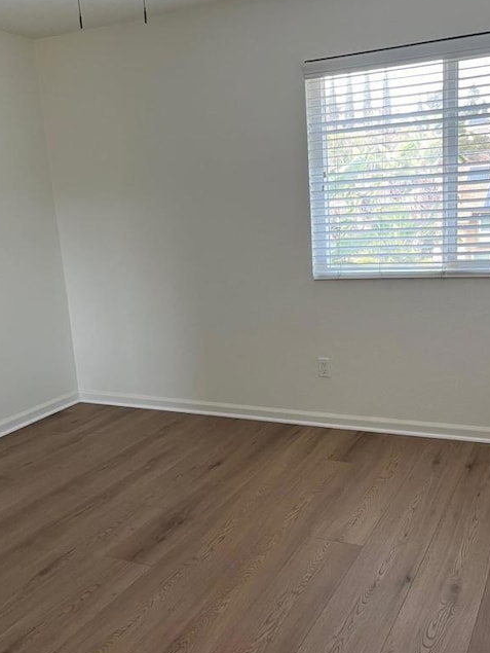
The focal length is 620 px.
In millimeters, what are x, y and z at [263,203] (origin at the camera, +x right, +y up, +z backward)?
(113, 747, -3757)

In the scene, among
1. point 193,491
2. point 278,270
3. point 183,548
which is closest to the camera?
point 183,548

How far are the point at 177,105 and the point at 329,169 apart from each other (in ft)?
3.58

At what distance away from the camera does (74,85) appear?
4.23m

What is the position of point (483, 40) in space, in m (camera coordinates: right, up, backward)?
(1.17, 1.40, -3.04)

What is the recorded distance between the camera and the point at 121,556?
99.5 inches

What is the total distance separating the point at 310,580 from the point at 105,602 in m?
0.76

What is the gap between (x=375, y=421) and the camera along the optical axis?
12.1 ft

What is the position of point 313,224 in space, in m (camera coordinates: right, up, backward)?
(0.41, 0.60, -3.64)

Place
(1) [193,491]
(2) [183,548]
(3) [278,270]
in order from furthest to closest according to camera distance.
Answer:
(3) [278,270]
(1) [193,491]
(2) [183,548]

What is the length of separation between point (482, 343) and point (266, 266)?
1.34 meters

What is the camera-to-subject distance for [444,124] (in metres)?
3.21

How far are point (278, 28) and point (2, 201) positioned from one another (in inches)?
81.2

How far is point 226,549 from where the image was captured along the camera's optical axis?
8.25ft

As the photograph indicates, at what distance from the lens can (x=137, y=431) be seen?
13.1ft

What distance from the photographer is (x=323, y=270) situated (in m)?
3.67

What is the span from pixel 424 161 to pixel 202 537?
7.27ft

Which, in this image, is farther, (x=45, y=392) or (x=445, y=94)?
(x=45, y=392)

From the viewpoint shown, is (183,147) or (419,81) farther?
(183,147)

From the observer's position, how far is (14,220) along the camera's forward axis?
165 inches

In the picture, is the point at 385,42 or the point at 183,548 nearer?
the point at 183,548

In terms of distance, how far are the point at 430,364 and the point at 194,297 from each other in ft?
5.18

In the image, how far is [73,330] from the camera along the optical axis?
465 cm
